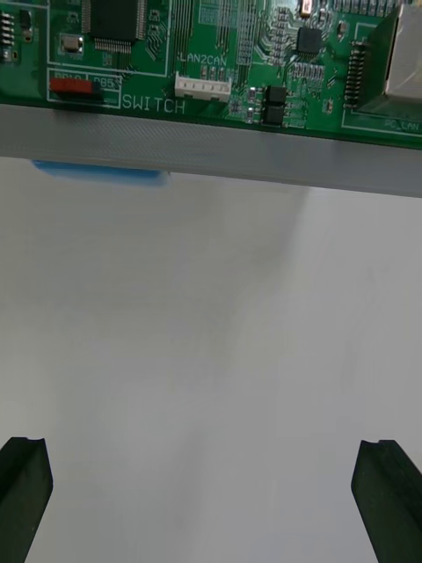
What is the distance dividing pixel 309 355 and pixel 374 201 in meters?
0.114

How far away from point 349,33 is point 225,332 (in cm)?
18.8

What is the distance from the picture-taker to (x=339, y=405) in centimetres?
24.9

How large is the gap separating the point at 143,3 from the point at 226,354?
204 millimetres

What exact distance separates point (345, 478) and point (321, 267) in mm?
162

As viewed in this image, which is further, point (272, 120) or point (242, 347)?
point (242, 347)

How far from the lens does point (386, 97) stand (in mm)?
72

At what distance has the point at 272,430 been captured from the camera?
0.251 metres

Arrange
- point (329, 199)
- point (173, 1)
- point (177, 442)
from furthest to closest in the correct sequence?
point (177, 442)
point (329, 199)
point (173, 1)

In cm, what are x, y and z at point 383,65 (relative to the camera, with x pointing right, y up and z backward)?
(3.7, 4.5, -7.1)

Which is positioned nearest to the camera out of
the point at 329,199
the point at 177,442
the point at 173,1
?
the point at 173,1

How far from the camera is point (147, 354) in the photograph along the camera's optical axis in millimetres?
241

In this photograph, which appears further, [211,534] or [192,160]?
[211,534]

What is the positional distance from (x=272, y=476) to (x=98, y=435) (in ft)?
0.433

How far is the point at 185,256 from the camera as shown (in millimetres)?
233

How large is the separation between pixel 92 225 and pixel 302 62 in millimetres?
177

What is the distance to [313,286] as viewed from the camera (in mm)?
239

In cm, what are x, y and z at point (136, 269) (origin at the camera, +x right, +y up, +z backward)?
(-4.7, 0.9, -23.3)

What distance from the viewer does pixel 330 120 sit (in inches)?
3.23

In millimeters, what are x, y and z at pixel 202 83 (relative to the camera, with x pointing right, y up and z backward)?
(-1, 45, -78)

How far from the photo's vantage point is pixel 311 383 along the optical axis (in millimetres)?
248

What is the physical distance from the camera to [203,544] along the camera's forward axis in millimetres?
263
